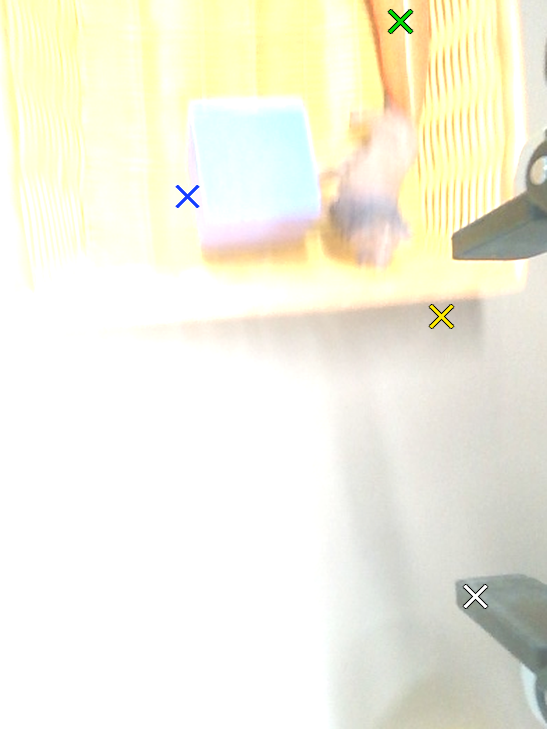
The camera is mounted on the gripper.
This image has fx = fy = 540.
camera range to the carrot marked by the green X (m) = 0.341
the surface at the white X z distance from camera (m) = 0.135
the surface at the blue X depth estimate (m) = 0.336
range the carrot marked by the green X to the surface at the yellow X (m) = 0.187
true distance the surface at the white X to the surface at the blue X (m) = 0.279
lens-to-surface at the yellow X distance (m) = 0.370
